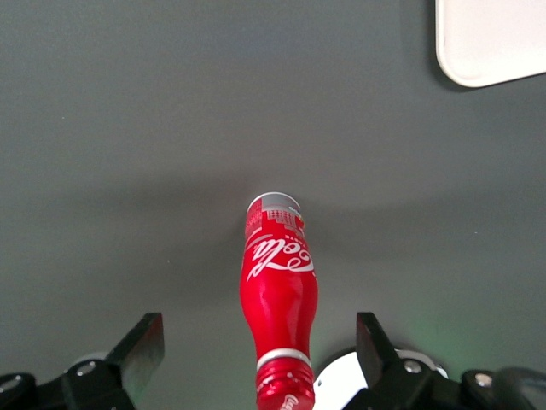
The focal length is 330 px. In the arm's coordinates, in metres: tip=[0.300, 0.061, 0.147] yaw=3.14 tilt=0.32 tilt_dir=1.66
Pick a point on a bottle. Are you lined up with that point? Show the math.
Bottle: pixel (279, 282)
Where the gripper would land: (258, 251)
Offset right in the image ~ 0.012 m
Offset up in the image ~ -0.005 m
Image right, in the arm's axes = (cos(yaw), sin(yaw)) = (cos(3.14), sin(3.14)) = (-1.000, 0.002)
Image up, in the arm's axes = (-sin(yaw), cos(yaw)) = (-0.002, -1.000)
Move = offset right * image right + offset up * image up = 0.012 * (-1.000, 0.002) + (-0.005) * (-0.002, -1.000) = (-0.012, 0.005) m
Target = tip + move = (0.300, 0.061) + (-0.012, 0.005) = (0.288, 0.066) m
Length of the move = sqrt((-0.012)**2 + 0.005**2) = 0.013 m
Lined up (within 0.02 m)? 0.013 < 0.02, so yes
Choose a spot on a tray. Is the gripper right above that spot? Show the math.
Tray: pixel (491, 38)
Where the gripper would land: (258, 251)
Offset right in the image ~ 0.181 m
Offset up in the image ~ 0.118 m
Image right, in the arm's axes = (cos(yaw), sin(yaw)) = (cos(3.14), sin(3.14)) = (-1.000, 0.002)
Image up, in the arm's axes = (-sin(yaw), cos(yaw)) = (-0.002, -1.000)
Move = offset right * image right + offset up * image up = 0.181 * (-1.000, 0.002) + 0.118 * (-0.002, -1.000) = (-0.181, -0.118) m
Target = tip + move = (0.300, 0.061) + (-0.181, -0.118) = (0.119, -0.057) m
Length of the move = sqrt((-0.181)**2 + (-0.118)**2) = 0.216 m
Lined up (within 0.02 m)? 0.216 >= 0.02, so no
